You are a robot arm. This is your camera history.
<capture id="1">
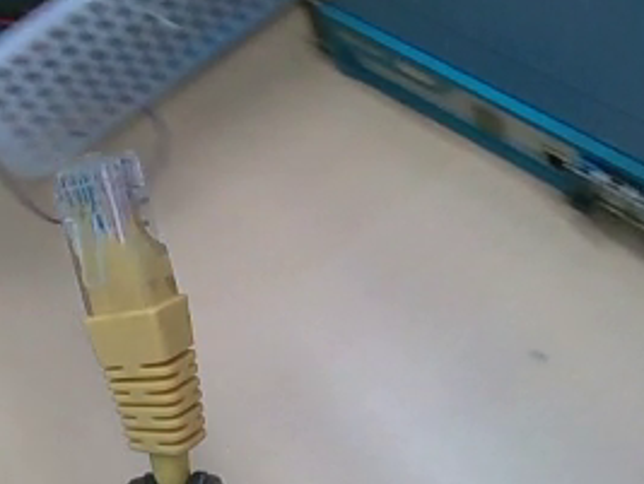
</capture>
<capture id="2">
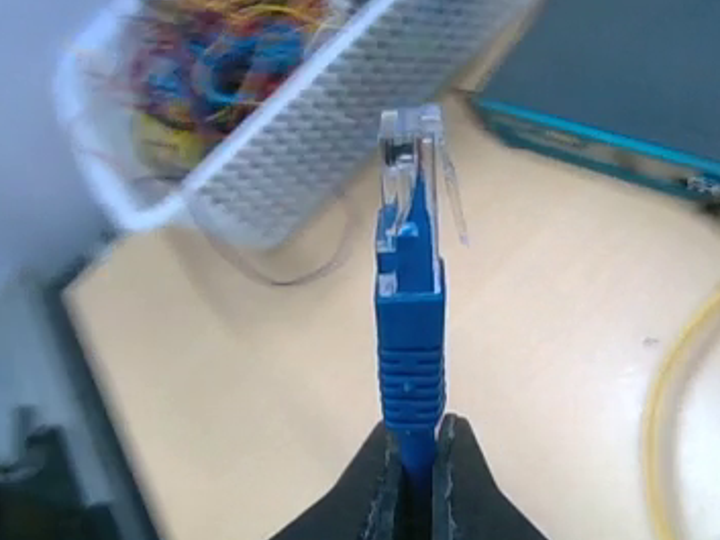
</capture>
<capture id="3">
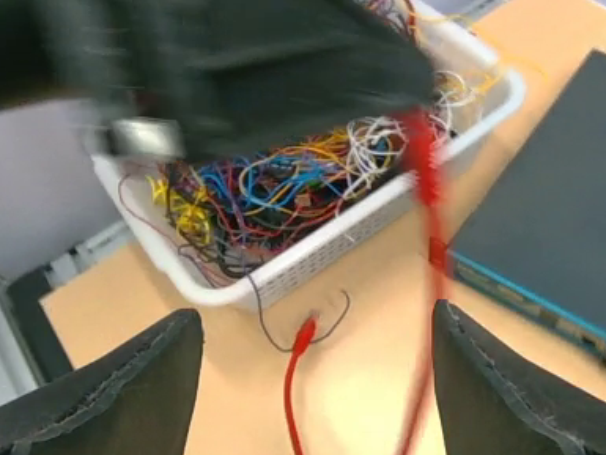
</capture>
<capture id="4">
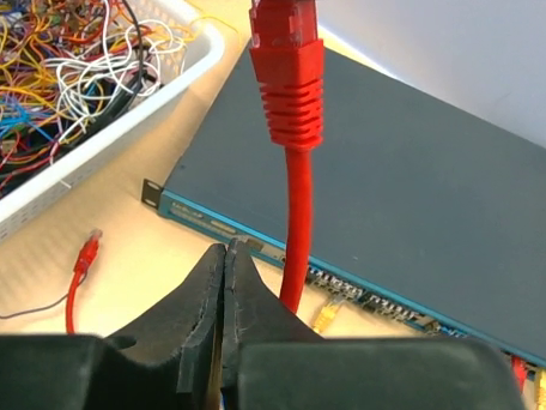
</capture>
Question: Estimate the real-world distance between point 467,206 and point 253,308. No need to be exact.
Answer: Around 47 cm.

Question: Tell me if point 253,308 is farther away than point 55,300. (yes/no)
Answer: No.

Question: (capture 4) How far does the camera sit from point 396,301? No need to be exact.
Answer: Around 44 cm.

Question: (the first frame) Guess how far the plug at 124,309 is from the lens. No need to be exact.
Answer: Around 13 cm.

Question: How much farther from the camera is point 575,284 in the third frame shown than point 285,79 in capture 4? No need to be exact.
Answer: 39 cm.

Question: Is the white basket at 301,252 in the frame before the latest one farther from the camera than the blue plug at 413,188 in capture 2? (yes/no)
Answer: Yes.

